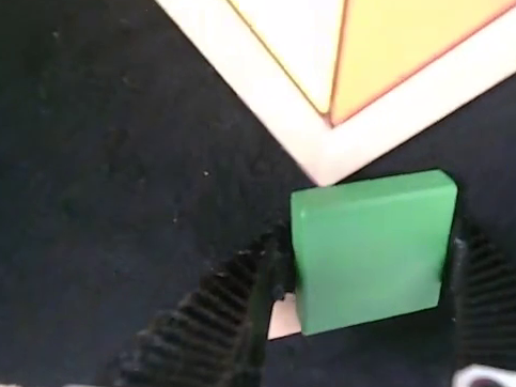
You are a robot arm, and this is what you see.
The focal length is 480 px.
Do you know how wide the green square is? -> About 3.6 cm
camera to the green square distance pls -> About 11.1 cm
